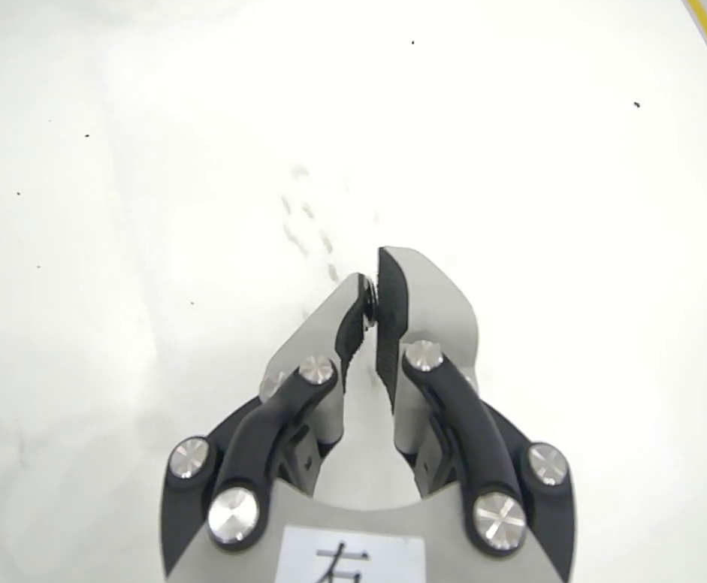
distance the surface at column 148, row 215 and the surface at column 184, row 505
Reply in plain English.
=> I'd say 4.9 inches.
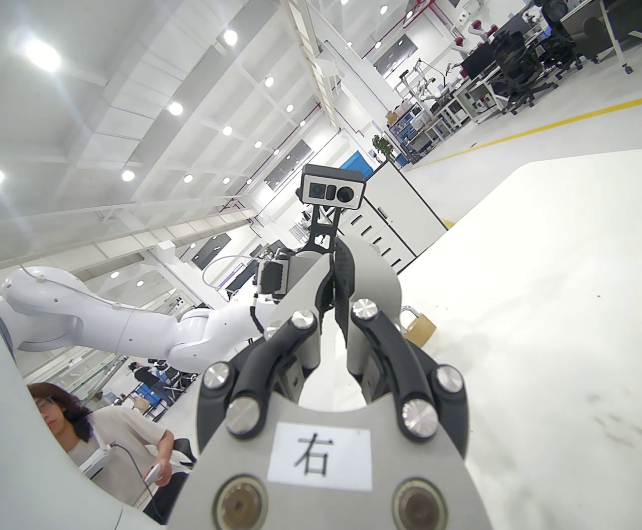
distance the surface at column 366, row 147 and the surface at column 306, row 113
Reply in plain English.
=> I'd say 67.3 inches.
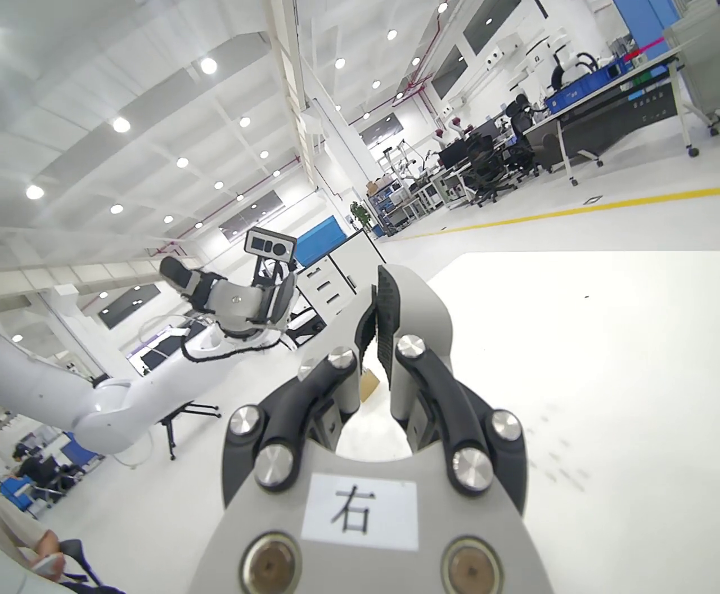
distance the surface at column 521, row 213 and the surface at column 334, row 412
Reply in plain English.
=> I'd say 132.8 inches.
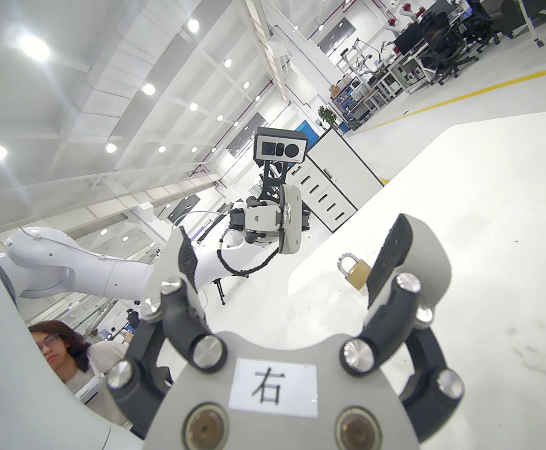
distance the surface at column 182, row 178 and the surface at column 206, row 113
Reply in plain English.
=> I'd say 90.2 inches.
